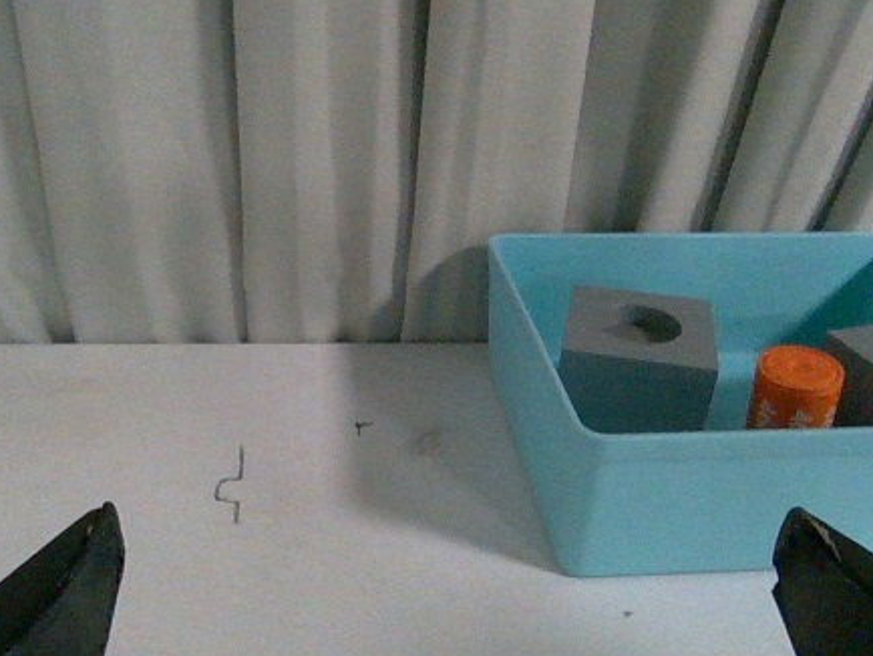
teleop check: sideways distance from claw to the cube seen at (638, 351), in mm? 156 mm to the right
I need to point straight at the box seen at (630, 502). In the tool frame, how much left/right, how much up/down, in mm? 125 mm to the right, 195 mm down
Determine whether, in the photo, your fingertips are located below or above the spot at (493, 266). below
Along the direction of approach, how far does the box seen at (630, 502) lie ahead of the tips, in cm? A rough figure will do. around 23 cm
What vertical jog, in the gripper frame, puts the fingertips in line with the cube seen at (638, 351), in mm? 168 mm down
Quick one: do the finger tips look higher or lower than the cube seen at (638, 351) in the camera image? lower
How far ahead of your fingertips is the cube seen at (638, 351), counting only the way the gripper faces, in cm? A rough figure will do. around 33 cm
